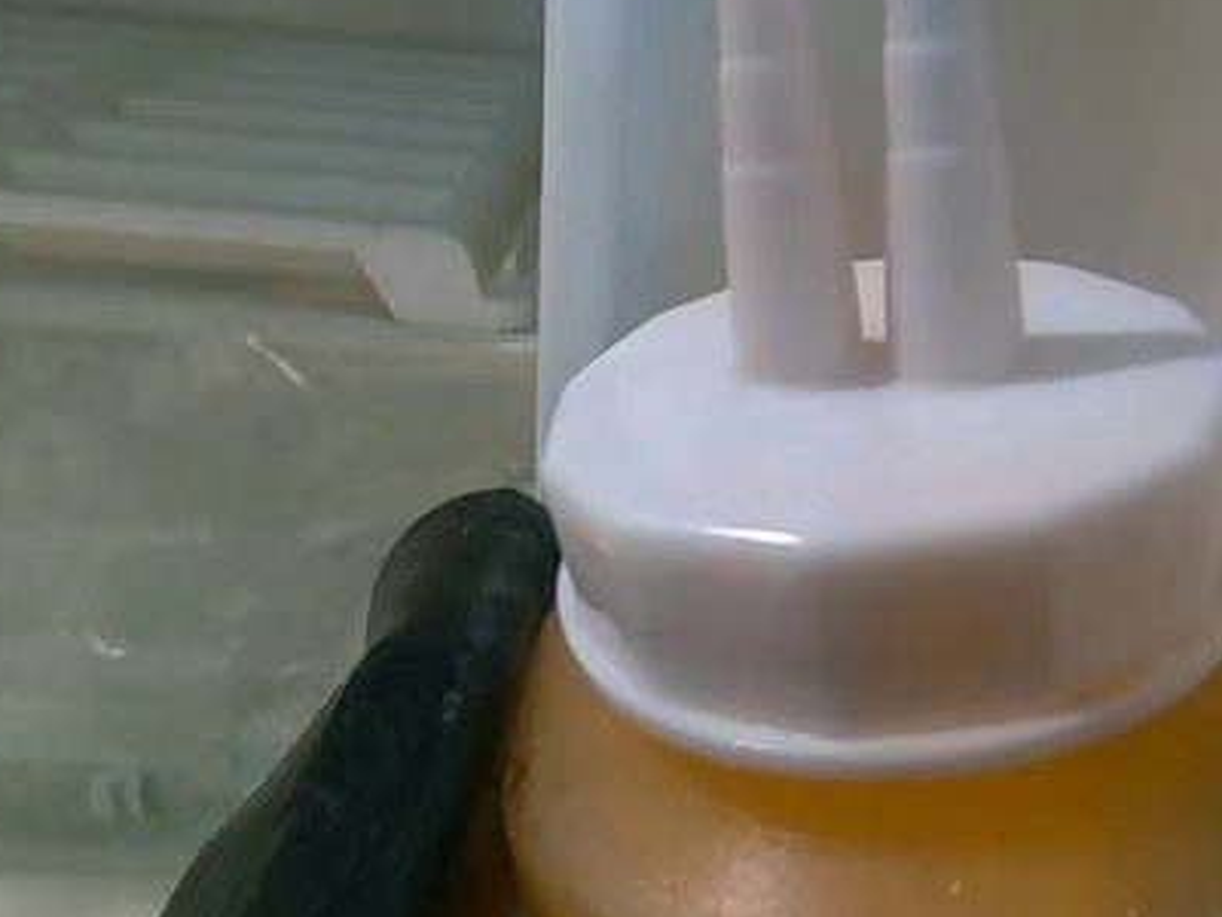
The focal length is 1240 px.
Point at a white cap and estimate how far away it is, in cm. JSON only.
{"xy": [902, 515], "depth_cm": 5.3}
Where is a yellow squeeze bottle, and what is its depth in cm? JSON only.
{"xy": [924, 805], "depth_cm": 5.7}
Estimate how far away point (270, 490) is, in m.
0.352
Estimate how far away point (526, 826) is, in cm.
6.5
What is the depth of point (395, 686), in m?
0.066
